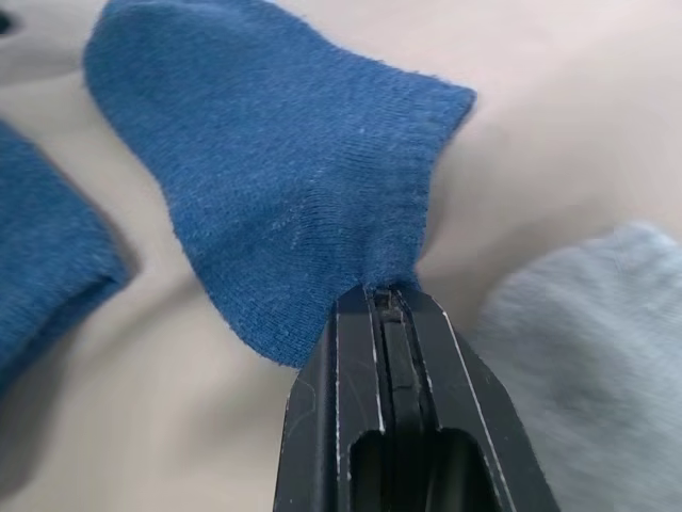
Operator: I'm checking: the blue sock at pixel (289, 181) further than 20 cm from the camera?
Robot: No
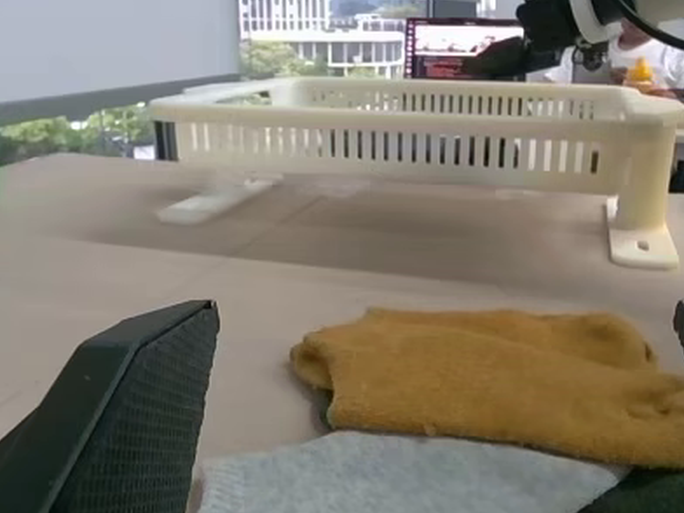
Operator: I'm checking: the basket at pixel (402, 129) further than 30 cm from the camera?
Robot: Yes
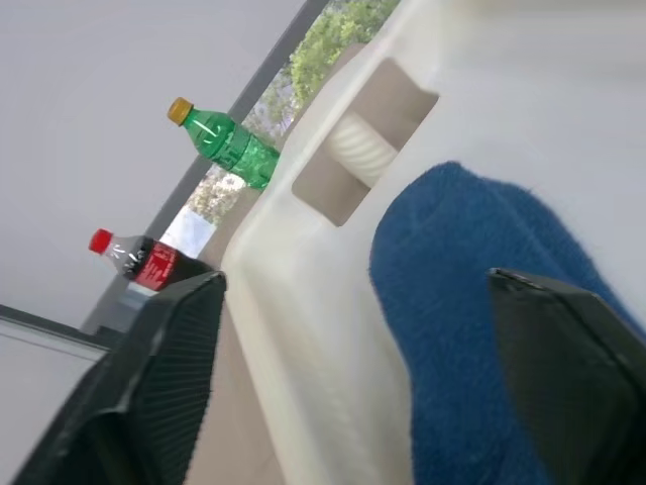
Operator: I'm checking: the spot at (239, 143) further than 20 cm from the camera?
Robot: Yes
